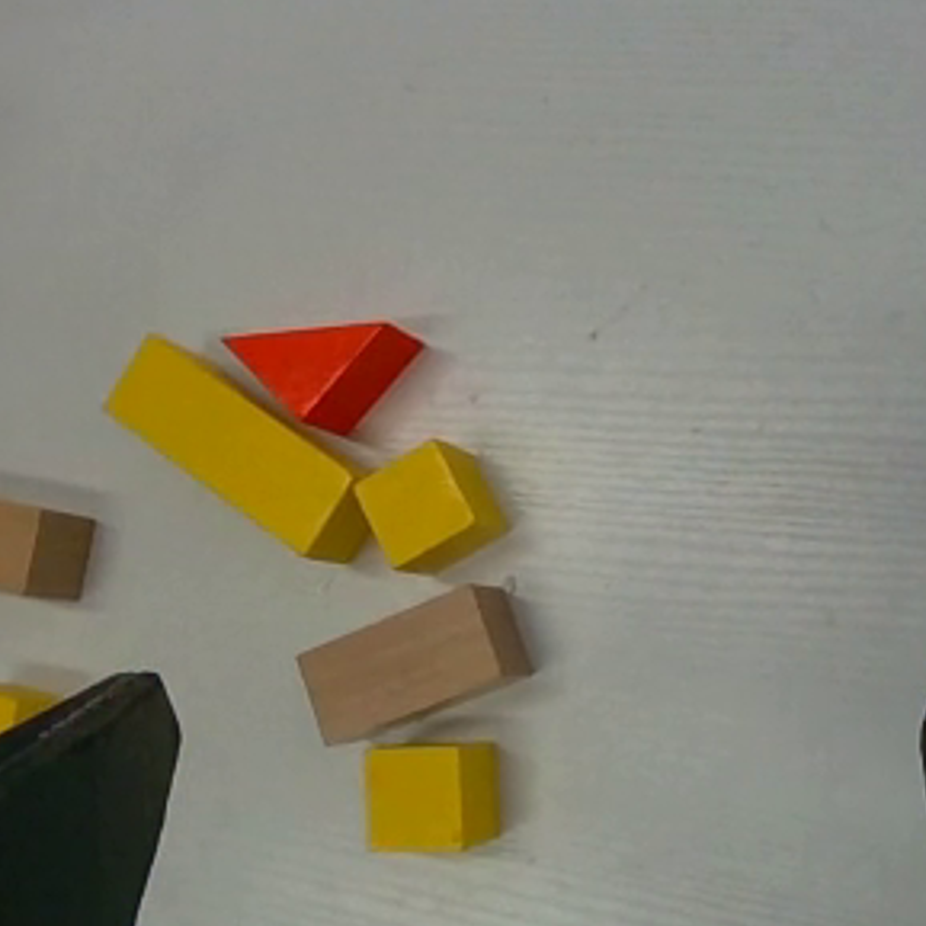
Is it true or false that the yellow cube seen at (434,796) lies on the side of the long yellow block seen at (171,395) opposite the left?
True

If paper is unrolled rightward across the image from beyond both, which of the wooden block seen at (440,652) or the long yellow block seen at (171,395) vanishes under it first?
The long yellow block

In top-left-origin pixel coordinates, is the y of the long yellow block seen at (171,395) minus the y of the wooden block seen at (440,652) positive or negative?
Negative

